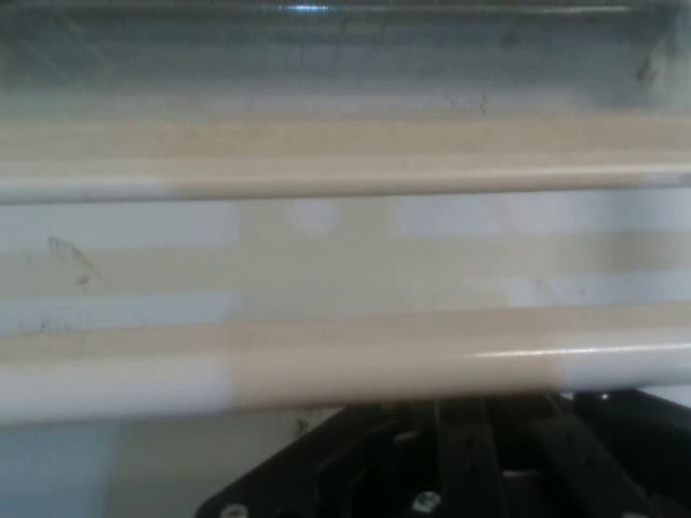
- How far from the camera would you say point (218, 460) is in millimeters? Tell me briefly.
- About 260 mm.
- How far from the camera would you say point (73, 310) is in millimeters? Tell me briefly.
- About 284 mm.
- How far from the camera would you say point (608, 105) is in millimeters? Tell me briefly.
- About 356 mm.
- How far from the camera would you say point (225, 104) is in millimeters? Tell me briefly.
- About 338 mm.
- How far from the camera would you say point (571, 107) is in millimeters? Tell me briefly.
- About 354 mm.
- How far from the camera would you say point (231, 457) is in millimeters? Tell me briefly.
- About 261 mm.
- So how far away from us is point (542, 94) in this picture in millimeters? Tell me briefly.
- It's about 356 mm away.
